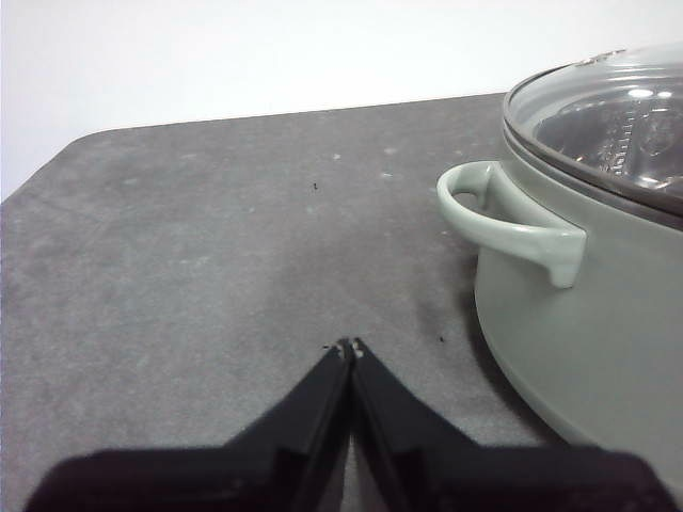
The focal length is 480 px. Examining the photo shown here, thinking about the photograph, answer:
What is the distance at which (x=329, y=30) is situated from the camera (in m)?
0.693

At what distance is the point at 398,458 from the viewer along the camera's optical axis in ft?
0.224

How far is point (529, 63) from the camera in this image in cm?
74.3

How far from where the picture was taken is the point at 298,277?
36.9 cm

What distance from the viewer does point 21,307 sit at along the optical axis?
0.362 m

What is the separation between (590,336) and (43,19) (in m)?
0.780

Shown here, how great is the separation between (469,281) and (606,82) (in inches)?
5.92

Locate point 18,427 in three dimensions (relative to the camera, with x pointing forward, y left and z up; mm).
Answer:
(267, 182, -94)

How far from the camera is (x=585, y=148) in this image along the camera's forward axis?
0.285 meters

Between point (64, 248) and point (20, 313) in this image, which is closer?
point (20, 313)

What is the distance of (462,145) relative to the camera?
0.578 metres

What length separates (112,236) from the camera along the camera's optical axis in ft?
1.471

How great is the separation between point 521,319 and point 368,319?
0.123 m

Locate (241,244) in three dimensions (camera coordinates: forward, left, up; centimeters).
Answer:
(41.8, 9.3, 1.0)

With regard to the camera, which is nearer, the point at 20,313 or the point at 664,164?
the point at 664,164

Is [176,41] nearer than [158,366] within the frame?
No

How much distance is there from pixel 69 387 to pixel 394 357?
0.194 meters

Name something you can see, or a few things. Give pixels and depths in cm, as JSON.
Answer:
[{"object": "steamer", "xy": [598, 321], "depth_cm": 17.9}, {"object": "lid", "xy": [608, 116], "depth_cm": 28.6}]
